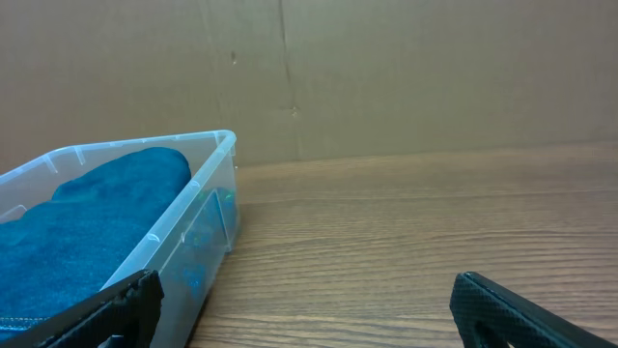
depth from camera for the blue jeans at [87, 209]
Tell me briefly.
316 mm or so.

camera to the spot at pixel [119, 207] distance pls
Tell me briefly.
305 mm or so.

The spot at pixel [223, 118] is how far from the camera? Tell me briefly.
Close to 631 mm.

